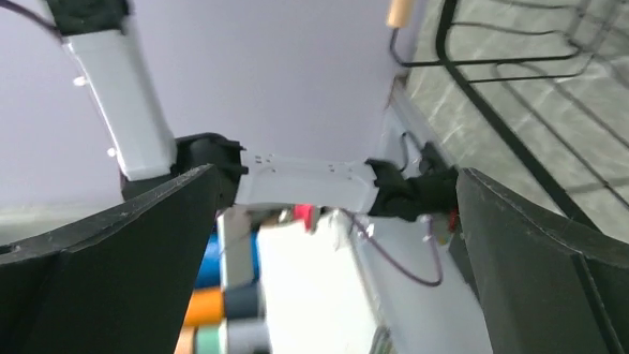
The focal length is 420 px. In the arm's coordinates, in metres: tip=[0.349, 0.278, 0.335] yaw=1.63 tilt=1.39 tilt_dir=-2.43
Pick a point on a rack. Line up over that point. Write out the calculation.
Rack: pixel (560, 46)
Where the gripper would land: right of the image
Gap right in the image: about -0.227 m
Gap up in the image: about 0.109 m
Image right, in the arm's axes = (cos(yaw), sin(yaw)) = (cos(1.63), sin(1.63)) = (-0.059, 0.998)
Image up, in the arm's axes = (-sin(yaw), cos(yaw)) = (-0.998, -0.059)
Move = gap right * image right + gap up * image up = -0.227 * (-0.059, 0.998) + 0.109 * (-0.998, -0.059) = (-0.095, -0.233) m
New position = tip + move = (0.349, 0.278) + (-0.095, -0.233) = (0.254, 0.045) m
Distance to move = sqrt((-0.095)^2 + (-0.233)^2) = 0.252 m
Lined up before moving (within 0.02 m)? 0.252 >= 0.02, so no
